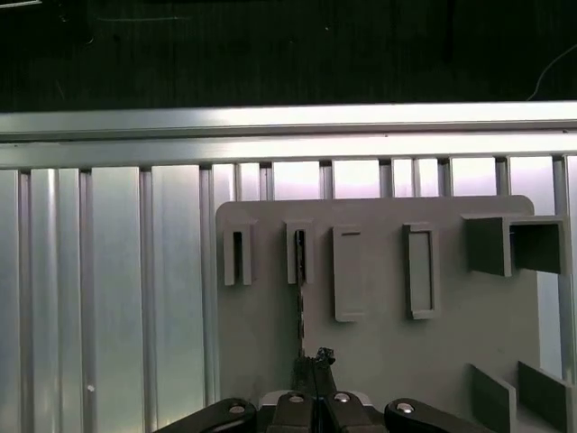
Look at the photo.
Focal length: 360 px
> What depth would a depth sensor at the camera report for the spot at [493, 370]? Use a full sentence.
In this image, the depth of the spot at [493, 370] is roughly 229 millimeters.
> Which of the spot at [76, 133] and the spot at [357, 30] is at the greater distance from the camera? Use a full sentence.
Between the spot at [357, 30] and the spot at [76, 133], the one that lies farther from the camera is the spot at [357, 30].
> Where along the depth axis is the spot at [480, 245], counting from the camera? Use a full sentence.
The spot at [480, 245] lies at roughly 214 millimeters from the camera.
